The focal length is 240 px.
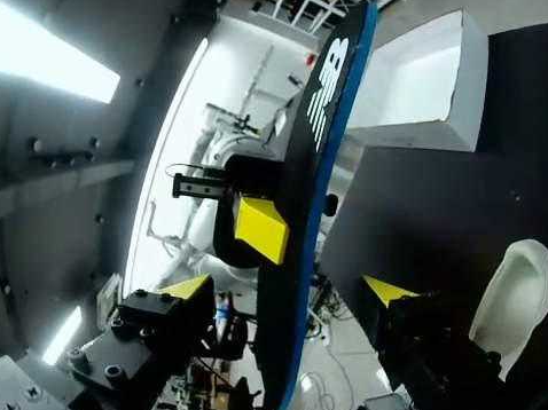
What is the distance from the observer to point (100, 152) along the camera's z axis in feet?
10.784

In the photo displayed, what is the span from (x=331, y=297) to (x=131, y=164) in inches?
168.95

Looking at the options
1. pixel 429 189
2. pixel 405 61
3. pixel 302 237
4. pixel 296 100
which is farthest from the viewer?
pixel 296 100

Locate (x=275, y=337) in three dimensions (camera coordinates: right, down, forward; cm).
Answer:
(0.0, 7.0, 11.5)

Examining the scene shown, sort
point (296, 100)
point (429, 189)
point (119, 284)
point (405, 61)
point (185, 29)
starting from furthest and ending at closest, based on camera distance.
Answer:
point (119, 284), point (185, 29), point (296, 100), point (405, 61), point (429, 189)

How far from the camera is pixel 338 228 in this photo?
0.698 m

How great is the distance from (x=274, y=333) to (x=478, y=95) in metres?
0.480

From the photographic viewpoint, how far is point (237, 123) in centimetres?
150.7

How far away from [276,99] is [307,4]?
1.998 m

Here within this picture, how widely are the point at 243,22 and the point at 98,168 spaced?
12.300 ft

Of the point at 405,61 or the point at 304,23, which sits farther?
the point at 304,23

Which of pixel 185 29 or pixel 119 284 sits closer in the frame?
pixel 185 29

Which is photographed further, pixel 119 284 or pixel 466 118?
pixel 119 284

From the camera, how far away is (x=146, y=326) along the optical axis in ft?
0.229

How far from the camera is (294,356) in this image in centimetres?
9.2

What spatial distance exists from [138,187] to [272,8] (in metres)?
4.499

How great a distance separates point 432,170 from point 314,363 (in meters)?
1.860

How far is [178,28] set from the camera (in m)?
3.569

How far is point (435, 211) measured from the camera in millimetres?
375

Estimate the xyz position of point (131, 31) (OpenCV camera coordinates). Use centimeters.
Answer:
(-228.9, -264.5, 256.0)

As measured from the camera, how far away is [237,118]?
1500 millimetres

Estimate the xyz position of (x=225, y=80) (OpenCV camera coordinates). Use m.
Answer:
(-0.964, -2.367, 4.163)

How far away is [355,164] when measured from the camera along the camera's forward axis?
2.233 meters
